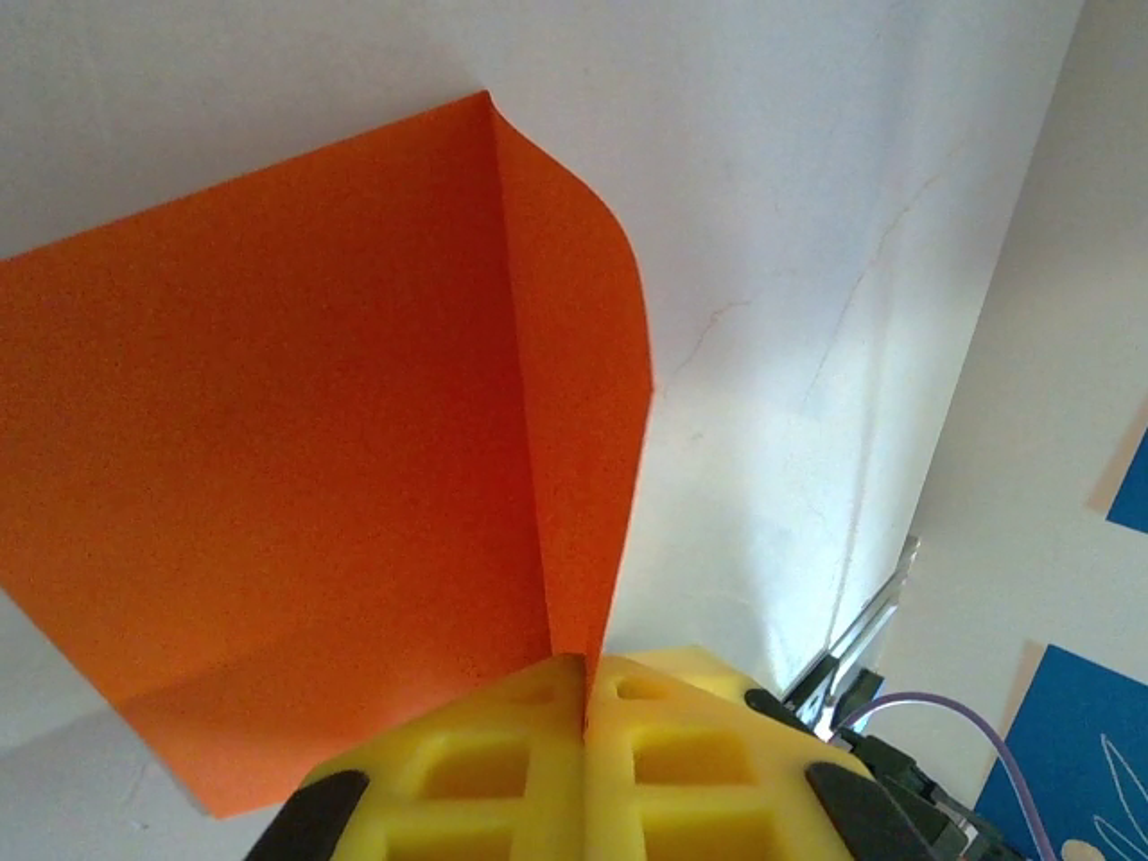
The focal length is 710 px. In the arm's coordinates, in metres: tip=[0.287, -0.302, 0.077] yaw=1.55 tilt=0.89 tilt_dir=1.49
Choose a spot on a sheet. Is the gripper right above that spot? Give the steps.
Sheet: at (323, 431)
Where the gripper would land: (328, 527)
Gap right in the picture ≈ 0.003 m
Gap up in the picture ≈ 0.019 m
Picture right, in the arm's axes = (cos(yaw), sin(yaw)) = (cos(1.55), sin(1.55)) = (0.021, 1.000)
Picture up, in the arm's axes = (-sin(yaw), cos(yaw)) = (-1.000, 0.021)
Move = gap right × picture right + gap up × picture up = 0.003 × (0.021, 1.000) + 0.019 × (-1.000, 0.021) = (-0.019, 0.003) m
Goal = tip + move = (0.287, -0.302) + (-0.019, 0.003) = (0.268, -0.299) m
Length of the move = √((-0.019)² + 0.003²) = 0.019 m
Lined up (within 0.02 m)? 0.019 < 0.02, so yes
